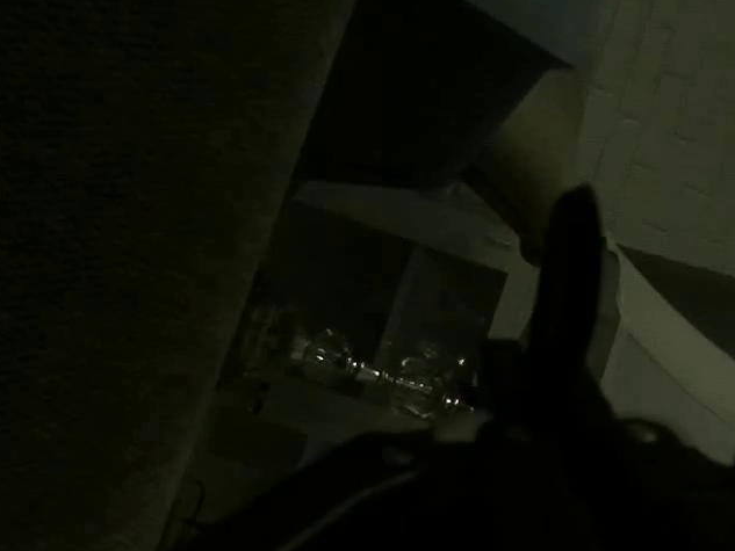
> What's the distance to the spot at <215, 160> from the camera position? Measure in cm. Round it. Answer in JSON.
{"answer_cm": 26}
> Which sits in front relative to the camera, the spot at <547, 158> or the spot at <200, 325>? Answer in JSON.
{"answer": "spot at <200, 325>"}
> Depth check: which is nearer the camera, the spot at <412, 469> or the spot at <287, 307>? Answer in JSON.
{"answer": "spot at <412, 469>"}
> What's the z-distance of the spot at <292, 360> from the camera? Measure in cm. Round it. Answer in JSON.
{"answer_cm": 102}
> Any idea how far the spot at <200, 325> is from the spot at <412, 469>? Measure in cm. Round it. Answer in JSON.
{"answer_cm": 17}
